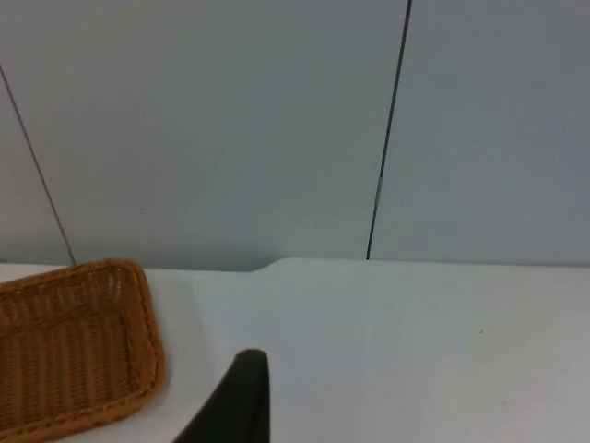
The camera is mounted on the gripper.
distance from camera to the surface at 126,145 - 64.5 cm.
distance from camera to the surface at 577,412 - 60.7 cm.
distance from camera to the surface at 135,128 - 62.8 cm.
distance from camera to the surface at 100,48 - 56.2 cm.
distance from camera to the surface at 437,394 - 61.9 cm.
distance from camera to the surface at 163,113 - 61.2 cm.
